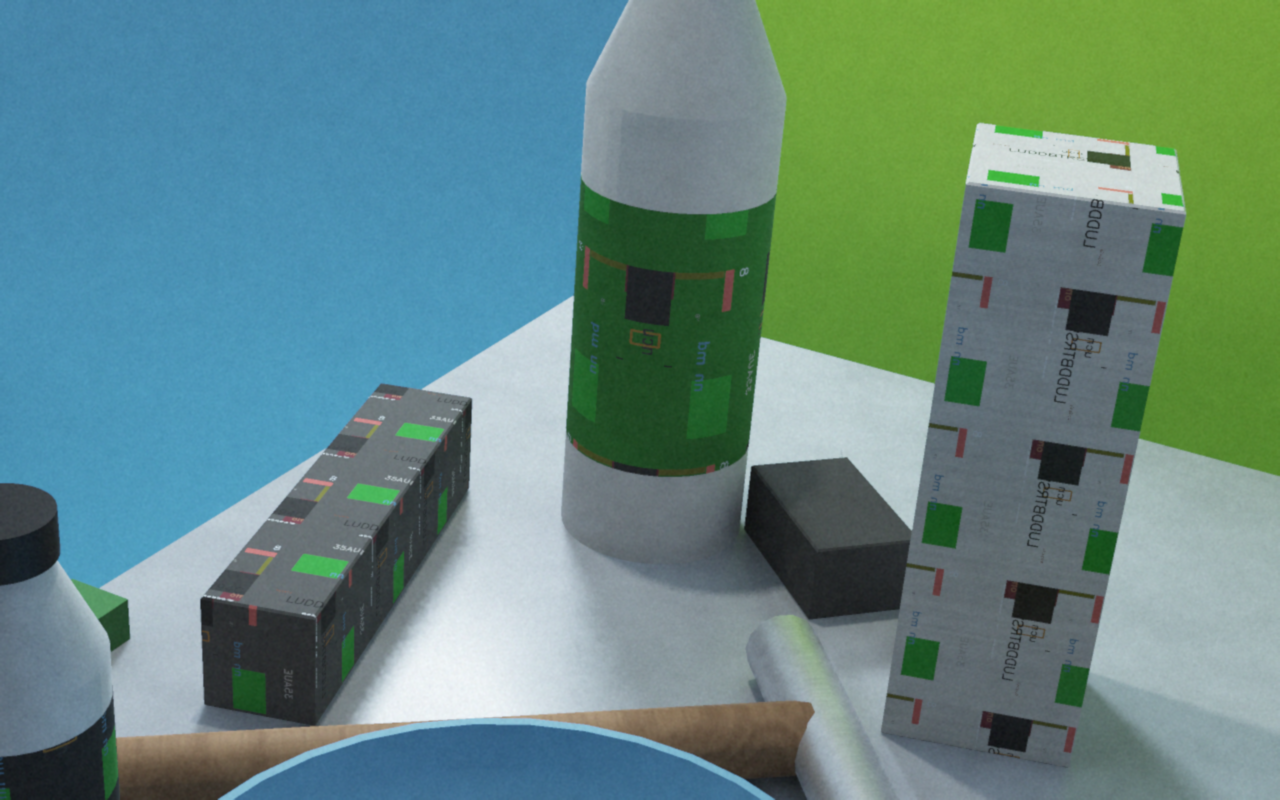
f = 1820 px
Operator: Does the surface at (930, 488) appear closer to the camera than the box at (828, 536) in this picture? (yes/no)
Robot: yes
Operator: Depth estimate for the surface at (87, 334), please.
Robot: 92.4 inches
Operator: what depth is the surface at (922, 630) at
Robot: 24.4 inches
